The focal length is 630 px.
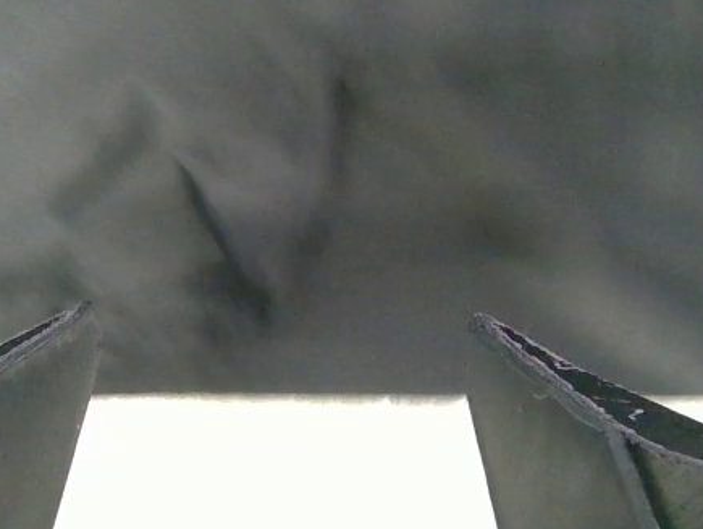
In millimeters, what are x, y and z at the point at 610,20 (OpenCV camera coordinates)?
(80, -76, 200)

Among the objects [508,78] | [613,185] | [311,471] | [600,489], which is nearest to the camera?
[600,489]

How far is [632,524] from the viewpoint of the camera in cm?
7.5

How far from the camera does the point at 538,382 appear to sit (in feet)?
0.342

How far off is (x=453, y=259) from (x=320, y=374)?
6.3 cm

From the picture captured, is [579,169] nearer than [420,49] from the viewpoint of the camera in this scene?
No

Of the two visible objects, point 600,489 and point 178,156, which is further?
point 178,156

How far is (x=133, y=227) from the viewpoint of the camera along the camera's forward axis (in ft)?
0.646

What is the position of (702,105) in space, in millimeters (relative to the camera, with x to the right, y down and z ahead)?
(117, -53, 217)

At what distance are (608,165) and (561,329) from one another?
63 millimetres

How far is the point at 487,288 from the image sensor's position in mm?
230

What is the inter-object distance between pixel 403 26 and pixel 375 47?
10 millimetres

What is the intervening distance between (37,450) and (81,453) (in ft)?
0.413

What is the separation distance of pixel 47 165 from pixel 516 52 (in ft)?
0.486

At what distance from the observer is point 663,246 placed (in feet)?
0.776

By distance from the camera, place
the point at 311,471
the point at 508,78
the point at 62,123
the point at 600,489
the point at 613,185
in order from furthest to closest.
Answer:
the point at 311,471
the point at 613,185
the point at 508,78
the point at 62,123
the point at 600,489

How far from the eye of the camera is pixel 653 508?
0.232 ft

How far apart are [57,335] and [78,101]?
88 millimetres

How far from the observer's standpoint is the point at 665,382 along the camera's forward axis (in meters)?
0.262

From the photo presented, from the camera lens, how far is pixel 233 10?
0.583 ft

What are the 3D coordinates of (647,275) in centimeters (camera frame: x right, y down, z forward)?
(10.8, 0.4, 24.0)

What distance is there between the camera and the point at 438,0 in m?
0.188

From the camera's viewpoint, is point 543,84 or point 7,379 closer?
point 7,379
